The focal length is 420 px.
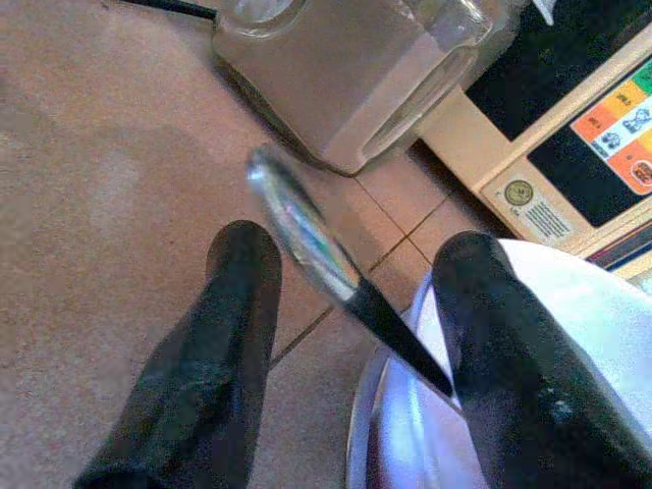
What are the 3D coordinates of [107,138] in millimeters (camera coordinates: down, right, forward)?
(-39, -79, 146)

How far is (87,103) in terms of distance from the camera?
150 millimetres

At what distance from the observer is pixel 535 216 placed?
299 mm

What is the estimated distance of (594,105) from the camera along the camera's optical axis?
26.1 centimetres

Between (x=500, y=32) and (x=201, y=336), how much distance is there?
18.5 centimetres

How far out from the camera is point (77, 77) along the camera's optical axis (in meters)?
0.155

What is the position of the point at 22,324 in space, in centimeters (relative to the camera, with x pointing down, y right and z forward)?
(1.8, -7.2, 9.6)

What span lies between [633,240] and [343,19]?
0.247 m

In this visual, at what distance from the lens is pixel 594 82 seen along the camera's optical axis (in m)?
0.257

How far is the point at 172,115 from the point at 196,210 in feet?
0.173

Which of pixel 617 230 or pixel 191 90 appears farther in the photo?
pixel 617 230

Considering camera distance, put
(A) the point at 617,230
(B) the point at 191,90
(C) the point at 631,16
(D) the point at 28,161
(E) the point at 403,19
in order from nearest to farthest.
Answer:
(D) the point at 28,161 → (E) the point at 403,19 → (B) the point at 191,90 → (C) the point at 631,16 → (A) the point at 617,230

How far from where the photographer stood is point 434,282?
10.1 cm

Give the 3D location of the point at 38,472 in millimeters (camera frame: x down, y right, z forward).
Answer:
(46, -59, 83)

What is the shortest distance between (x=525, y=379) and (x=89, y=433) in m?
0.092

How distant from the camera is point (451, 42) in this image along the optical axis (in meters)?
0.172

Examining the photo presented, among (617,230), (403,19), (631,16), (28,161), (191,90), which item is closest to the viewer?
(28,161)

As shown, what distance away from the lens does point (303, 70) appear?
0.192 meters

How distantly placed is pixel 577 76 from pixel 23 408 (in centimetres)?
31.7

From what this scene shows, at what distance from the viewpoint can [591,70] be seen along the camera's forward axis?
0.256 m

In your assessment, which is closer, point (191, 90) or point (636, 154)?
point (191, 90)

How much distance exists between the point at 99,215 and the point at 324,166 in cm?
11.6
